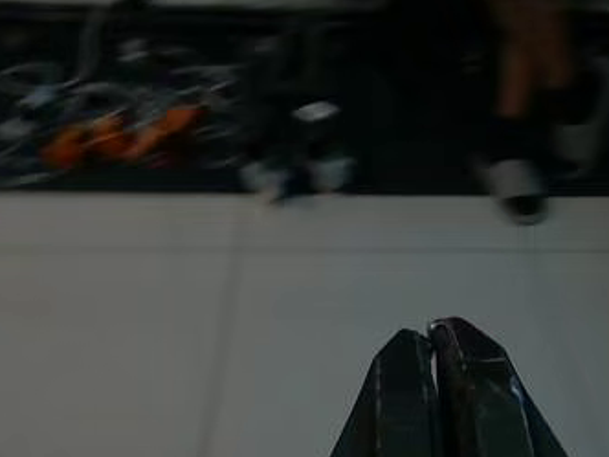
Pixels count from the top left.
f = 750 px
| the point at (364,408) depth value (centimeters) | 8 |
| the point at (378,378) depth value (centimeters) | 9 |
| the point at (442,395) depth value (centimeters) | 9 |
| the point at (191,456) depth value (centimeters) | 106 |
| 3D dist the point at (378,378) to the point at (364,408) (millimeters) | 4 |
